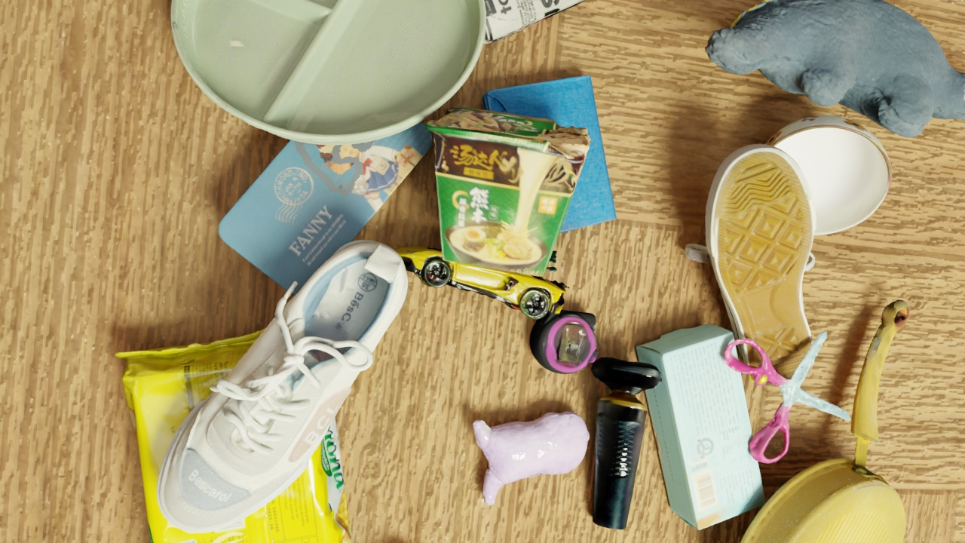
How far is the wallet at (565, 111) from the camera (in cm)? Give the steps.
Opposite edges: (535, 83), (563, 232)
Real size ~ 13.3 cm
Size in pixels = sqrt((563 - 535)**2 + (232 - 83)**2) = 152 px
Focal length ~ 690 px
Distance from the camera = focal length * real size / size in pixels = 690 * 13.3 / 152 = 60.4 cm
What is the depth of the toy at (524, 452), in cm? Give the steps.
Opposite edges: (479, 448), (589, 432)
Real size ~ 9.9 cm
Size in pixels = sqrt((589 - 479)**2 + (448 - 432)**2) = 111 px
Distance from the camera = focal length * real size / size in pixels = 690 * 9.9 / 111 = 61.5 cm
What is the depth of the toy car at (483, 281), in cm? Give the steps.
Opposite edges: (397, 251), (564, 302)
Real size ~ 14.6 cm
Size in pixels = sqrt((564 - 397)**2 + (302 - 251)**2) = 175 px
Distance from the camera = focal length * real size / size in pixels = 690 * 14.6 / 175 = 57.6 cm
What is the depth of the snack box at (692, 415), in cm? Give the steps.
Opposite edges: (683, 328), (723, 521)
Real size ~ 18.3 cm
Size in pixels = sqrt((723 - 683)**2 + (521 - 328)**2) = 197 px
Distance from the camera = focal length * real size / size in pixels = 690 * 18.3 / 197 = 64.1 cm
